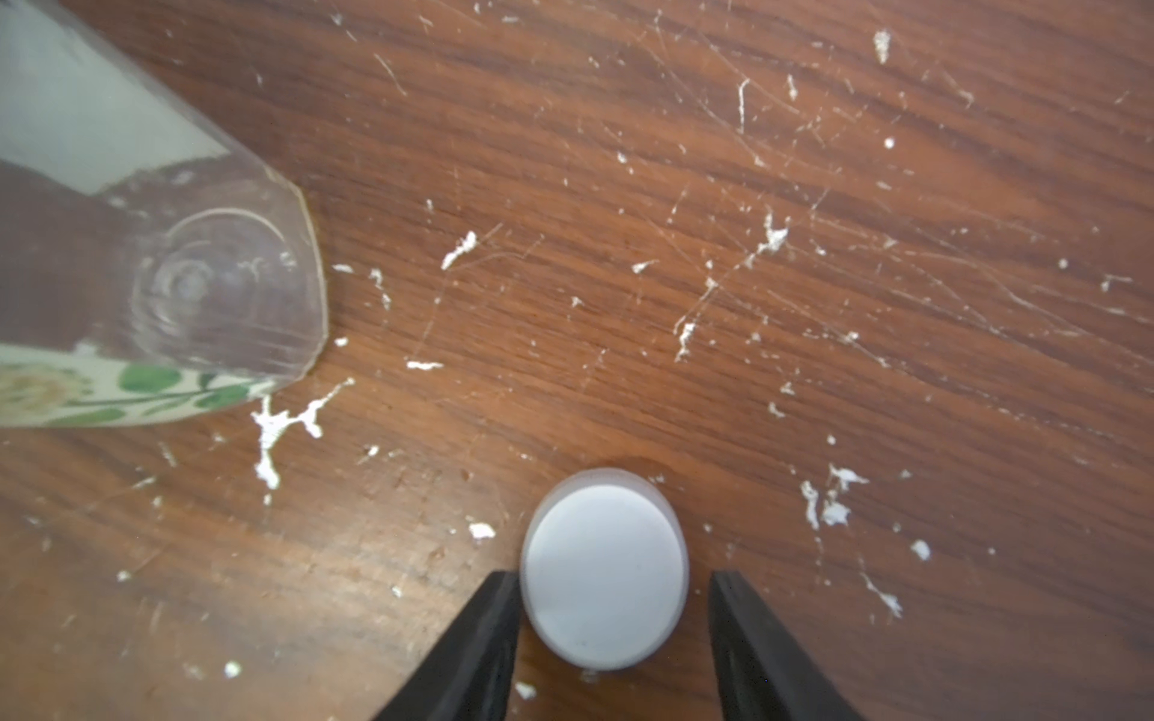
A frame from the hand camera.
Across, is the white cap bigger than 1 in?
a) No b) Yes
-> b
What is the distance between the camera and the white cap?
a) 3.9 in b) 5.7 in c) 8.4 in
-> a
